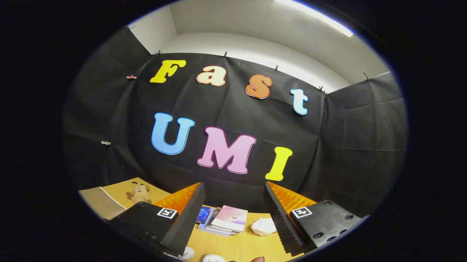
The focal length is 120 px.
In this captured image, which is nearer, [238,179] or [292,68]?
[238,179]

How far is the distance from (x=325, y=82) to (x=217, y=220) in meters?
1.808

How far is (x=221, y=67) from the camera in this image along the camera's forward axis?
0.869 meters

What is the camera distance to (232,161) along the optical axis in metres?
0.784

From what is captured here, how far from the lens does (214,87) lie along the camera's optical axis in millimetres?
834

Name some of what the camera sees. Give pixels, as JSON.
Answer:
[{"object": "small plush toy", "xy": [138, 193]}, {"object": "tabletop", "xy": [237, 247]}]

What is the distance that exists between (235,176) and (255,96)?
67.8 cm

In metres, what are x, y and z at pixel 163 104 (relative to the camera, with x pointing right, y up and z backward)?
(-0.590, 0.292, -0.801)

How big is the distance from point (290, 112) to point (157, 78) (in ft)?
4.113

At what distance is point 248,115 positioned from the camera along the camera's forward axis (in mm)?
828

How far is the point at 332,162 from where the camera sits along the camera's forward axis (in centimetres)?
70.0

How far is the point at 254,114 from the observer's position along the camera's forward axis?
832mm

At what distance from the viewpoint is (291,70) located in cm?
100.4

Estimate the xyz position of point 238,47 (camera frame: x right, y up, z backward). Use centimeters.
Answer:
(1.5, 117.1, -101.1)

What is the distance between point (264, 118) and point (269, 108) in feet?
0.359

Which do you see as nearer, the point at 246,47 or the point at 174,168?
the point at 174,168

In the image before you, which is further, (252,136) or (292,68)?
(292,68)

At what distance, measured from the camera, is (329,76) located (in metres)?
1.060
